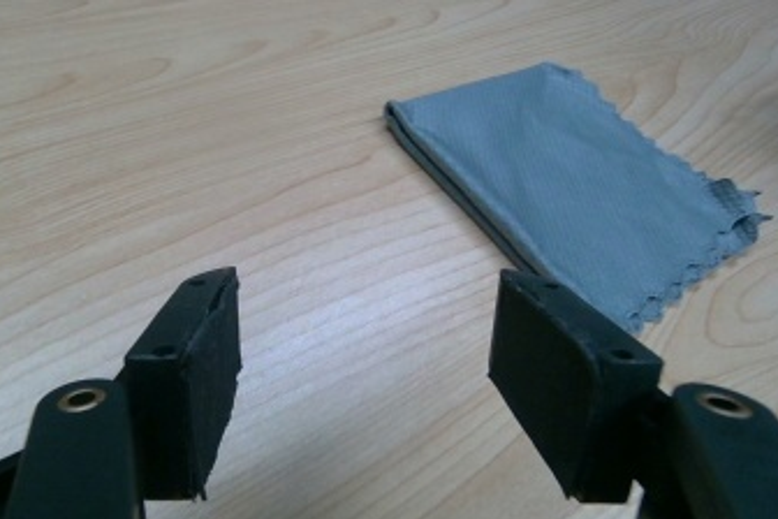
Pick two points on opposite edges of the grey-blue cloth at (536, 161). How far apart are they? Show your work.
Real span: about 13.1 cm
Edges: (438, 93), (702, 277)
Apparent span = sqrt((702 - 438)^2 + (277 - 93)^2) = 322 px
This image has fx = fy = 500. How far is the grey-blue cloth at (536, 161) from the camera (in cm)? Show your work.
Depth = focal length * real span / apparent span = 500 * 13.1 / 322 = 20.3 cm
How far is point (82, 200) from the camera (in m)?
0.173
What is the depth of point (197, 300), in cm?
8.5
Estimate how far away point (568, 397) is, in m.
0.074
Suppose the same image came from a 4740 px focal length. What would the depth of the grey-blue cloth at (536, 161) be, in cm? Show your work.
Depth = focal length * real span / apparent span = 4740 * 13.1 / 322 = 192.8 cm
